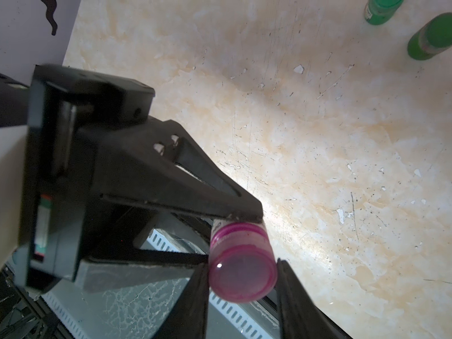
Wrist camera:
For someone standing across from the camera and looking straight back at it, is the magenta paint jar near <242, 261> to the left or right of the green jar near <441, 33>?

Right.

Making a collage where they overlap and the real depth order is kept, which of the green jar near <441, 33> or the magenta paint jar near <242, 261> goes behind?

The green jar.

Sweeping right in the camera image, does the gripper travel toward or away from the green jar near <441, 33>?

Toward.

